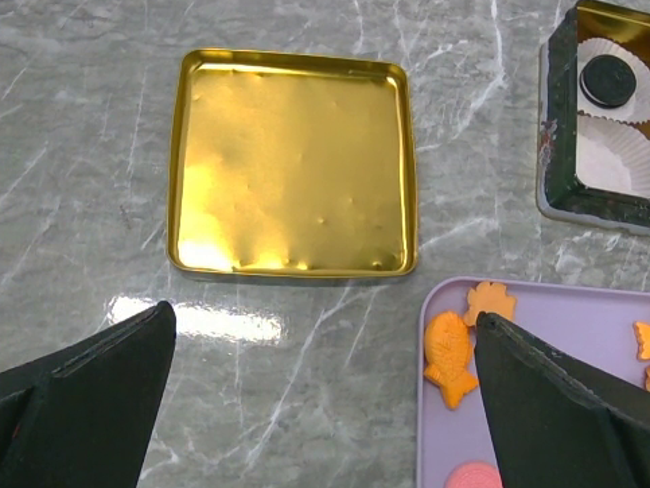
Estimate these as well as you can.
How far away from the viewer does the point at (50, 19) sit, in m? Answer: Approx. 0.413 meters.
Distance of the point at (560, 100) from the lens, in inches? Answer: Approx. 15.8 inches.
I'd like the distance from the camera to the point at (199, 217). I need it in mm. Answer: Approx. 375 millimeters.
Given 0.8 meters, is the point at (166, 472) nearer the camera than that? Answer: Yes.
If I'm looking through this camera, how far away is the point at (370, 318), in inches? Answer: Approx. 14.5 inches.
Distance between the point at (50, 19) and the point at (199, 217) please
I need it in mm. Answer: Approx. 201 millimeters.
